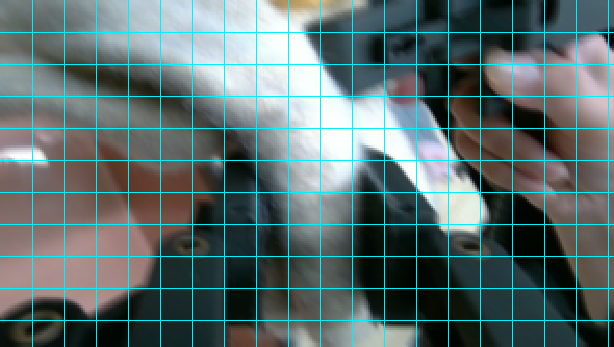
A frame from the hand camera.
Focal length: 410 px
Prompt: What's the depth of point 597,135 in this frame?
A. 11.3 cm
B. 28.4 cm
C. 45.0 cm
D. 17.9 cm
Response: D

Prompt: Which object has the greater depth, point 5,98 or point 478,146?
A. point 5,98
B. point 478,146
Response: B

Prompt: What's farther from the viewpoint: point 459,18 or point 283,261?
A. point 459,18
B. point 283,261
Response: A

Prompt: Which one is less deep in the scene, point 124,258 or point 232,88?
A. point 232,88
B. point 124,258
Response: A

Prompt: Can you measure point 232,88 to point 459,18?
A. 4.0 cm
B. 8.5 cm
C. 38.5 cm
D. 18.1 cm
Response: B

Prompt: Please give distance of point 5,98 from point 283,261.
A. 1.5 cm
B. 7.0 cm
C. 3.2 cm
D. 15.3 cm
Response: B

